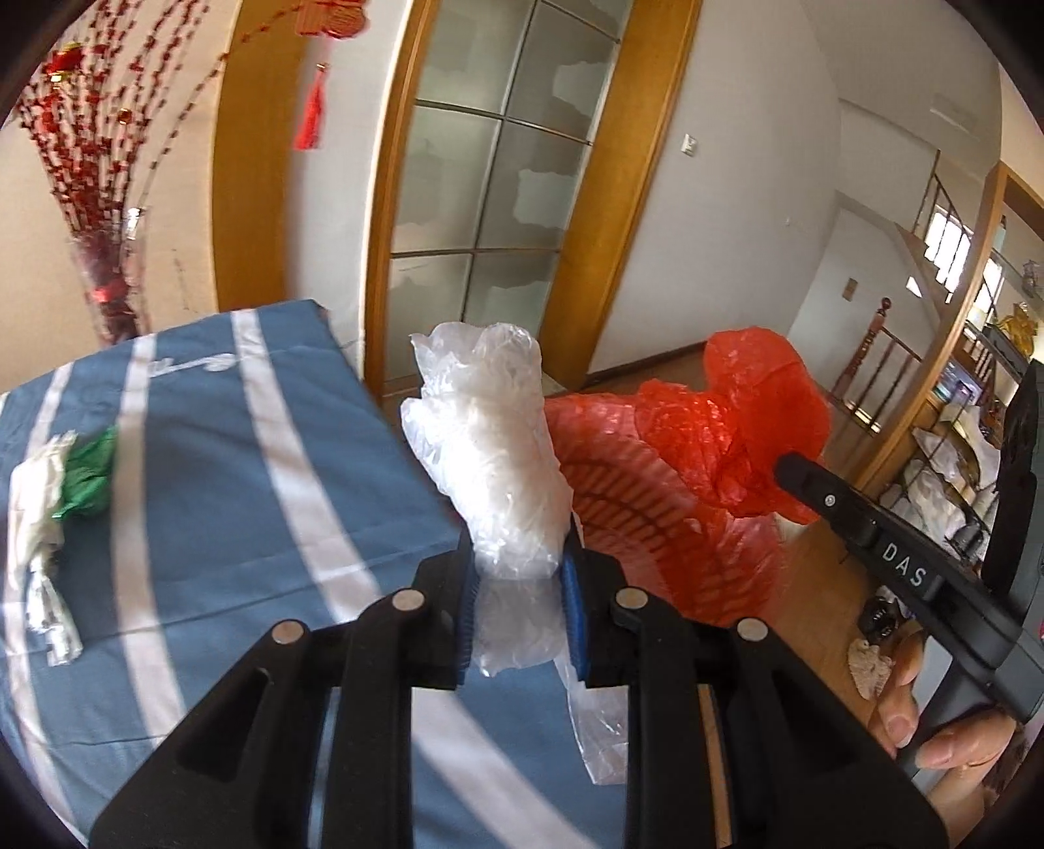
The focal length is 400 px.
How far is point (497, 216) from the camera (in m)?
1.312
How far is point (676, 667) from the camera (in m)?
0.055
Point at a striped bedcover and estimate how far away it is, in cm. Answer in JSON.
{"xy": [266, 496], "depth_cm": 21.5}
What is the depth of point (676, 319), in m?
2.098
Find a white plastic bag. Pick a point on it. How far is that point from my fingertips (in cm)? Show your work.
Where the fingertips would meet: at (518, 531), depth: about 13.1 cm
White plastic bag: at (476, 426), depth: about 11.0 cm
Forward = object depth - fingertip depth = 11.0 - 13.1 = -2.1 cm
Right of the fingertips: about -1.1 cm
Down from the fingertips: about -3.5 cm
Straight-line distance = sqrt(forward^2 + right^2 + down^2) = sqrt((-2.1)^2 + (-1.1)^2 + (-3.5)^2) = 4.2 cm
